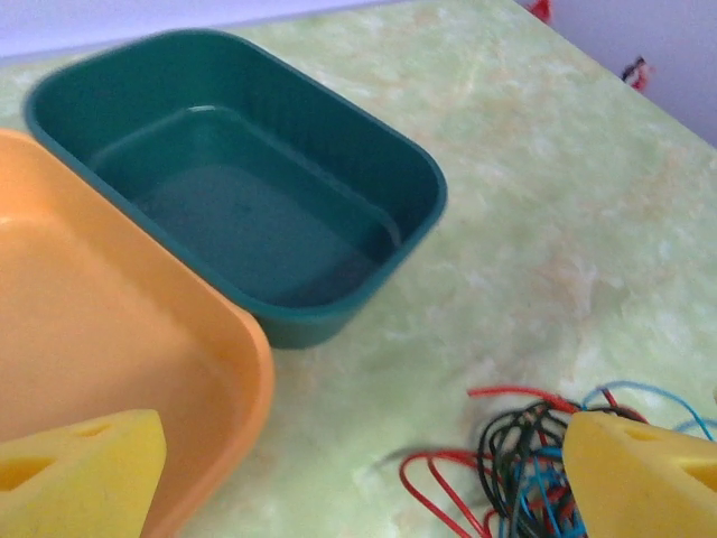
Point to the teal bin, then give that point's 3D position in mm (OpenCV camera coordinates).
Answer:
(240, 179), at (-89, -67, 332)

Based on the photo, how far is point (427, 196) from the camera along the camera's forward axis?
0.286m

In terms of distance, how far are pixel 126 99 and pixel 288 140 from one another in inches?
4.67

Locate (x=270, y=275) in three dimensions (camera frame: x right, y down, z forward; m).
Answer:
(-0.058, 0.004, 0.290)

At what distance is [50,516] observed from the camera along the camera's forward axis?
62mm

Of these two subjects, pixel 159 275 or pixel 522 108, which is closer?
pixel 159 275

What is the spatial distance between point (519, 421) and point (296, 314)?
0.140m

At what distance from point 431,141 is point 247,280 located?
0.220 metres

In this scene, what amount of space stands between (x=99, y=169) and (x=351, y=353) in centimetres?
21.9

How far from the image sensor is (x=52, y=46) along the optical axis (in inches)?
15.79

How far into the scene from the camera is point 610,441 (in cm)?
7.8

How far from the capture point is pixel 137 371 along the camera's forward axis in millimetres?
240

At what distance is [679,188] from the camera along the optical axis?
425mm

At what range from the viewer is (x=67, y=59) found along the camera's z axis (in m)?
0.384

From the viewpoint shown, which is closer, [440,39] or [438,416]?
[438,416]

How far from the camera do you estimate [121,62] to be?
0.972 ft

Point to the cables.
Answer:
(520, 461)

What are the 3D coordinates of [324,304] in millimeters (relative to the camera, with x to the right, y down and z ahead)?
(-22, 23, 284)

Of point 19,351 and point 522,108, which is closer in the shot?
point 19,351
